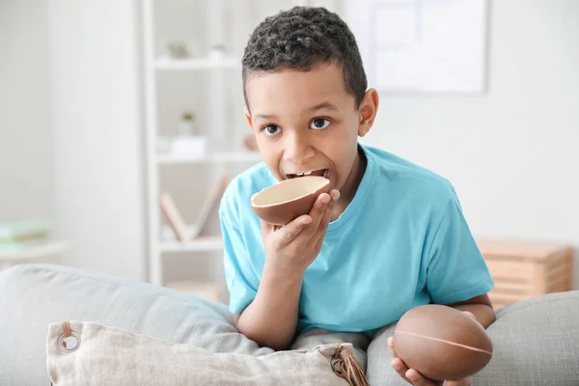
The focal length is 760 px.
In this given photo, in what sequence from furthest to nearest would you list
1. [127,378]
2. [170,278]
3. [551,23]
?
[170,278]
[551,23]
[127,378]

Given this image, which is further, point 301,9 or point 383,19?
point 383,19

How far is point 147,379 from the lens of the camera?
113 cm

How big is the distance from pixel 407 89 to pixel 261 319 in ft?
9.62

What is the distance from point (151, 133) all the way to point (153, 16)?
2.08 ft

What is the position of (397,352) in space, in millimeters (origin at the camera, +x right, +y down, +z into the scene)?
(162, 241, 1145)

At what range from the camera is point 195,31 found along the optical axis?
4559 mm

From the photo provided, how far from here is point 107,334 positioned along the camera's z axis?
1.18 meters

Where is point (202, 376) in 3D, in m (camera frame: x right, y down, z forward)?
(-0.13, 0.28, 1.14)

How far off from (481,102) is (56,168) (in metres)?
2.39

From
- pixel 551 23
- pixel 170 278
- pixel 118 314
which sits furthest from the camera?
pixel 170 278

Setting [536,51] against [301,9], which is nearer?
[301,9]

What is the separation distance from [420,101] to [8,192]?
2278mm

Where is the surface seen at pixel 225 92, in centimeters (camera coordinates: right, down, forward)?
(-39, -61, 456)

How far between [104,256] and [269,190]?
318cm

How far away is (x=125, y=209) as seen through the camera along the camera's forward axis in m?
4.25

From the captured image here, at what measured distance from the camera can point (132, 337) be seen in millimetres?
1188

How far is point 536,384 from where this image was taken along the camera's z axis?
122 centimetres

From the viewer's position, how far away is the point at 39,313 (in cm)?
134

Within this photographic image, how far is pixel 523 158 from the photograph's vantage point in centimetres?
397

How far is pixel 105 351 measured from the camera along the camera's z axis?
1.16 metres

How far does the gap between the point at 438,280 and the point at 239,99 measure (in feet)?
10.4

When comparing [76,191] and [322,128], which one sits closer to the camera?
[322,128]
